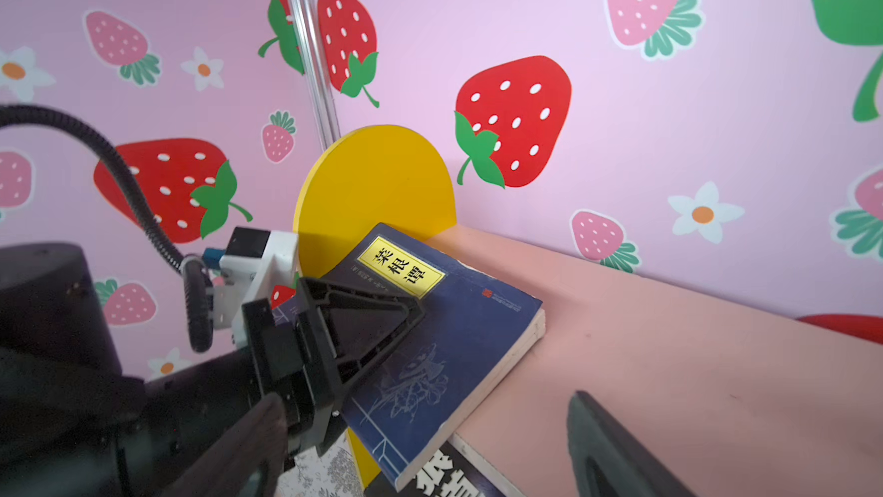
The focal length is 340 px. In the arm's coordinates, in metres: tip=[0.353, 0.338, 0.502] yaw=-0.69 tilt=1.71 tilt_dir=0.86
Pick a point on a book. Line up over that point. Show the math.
Book: at (406, 407)
Where the gripper would land: below the picture
Gap right in the picture ≈ -0.017 m
Gap up in the picture ≈ 0.069 m
Picture right, in the arm's axes = (cos(yaw), sin(yaw)) = (cos(-0.69), sin(-0.69)) = (0.771, -0.637)
Picture up, in the arm's axes = (-sin(yaw), cos(yaw)) = (0.637, 0.771)
Move = gap right · picture right + gap up · picture up = -0.017 · (0.771, -0.637) + 0.069 · (0.637, 0.771) = (0.031, 0.064) m
Goal = tip + move = (0.353, 0.338) + (0.031, 0.064) = (0.384, 0.402) m
Distance to move = √(0.031² + 0.064²) = 0.071 m
Lined up to begin with (within 0.02 m)? 0.071 ≥ 0.02, so no
